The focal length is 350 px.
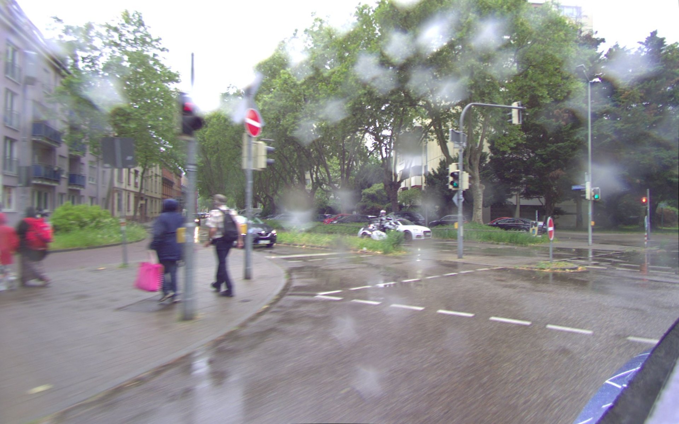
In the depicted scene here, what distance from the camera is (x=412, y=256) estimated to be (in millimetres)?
11700

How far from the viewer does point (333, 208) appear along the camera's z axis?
77976 mm

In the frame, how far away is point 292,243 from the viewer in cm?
1635

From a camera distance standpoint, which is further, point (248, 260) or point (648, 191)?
point (648, 191)

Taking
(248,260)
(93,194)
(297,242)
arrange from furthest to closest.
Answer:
(93,194) > (297,242) > (248,260)

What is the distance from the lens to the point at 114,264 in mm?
9362

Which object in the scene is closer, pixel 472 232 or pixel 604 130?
pixel 472 232

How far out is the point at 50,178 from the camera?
2458cm

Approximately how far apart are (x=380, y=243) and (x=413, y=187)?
1399 inches

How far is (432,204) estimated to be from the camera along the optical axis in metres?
40.3

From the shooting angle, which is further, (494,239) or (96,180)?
(96,180)

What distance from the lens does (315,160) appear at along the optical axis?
42.4m

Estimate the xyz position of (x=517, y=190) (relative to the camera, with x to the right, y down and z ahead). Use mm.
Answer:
(22716, -2074, 43689)

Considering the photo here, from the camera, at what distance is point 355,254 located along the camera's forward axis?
12.3m

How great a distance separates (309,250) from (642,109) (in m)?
30.1

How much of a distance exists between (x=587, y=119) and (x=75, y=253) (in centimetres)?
3629

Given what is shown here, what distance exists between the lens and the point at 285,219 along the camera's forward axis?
4014 centimetres

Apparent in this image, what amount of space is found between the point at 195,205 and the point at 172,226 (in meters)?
1.05

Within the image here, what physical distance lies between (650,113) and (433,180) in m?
18.7

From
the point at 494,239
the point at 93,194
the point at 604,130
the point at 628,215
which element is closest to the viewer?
the point at 494,239

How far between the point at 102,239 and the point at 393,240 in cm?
1277

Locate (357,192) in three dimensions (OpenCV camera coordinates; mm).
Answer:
(4207, -2809, 64514)

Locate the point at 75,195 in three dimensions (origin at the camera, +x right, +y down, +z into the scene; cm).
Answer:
(-2248, -106, 3039)
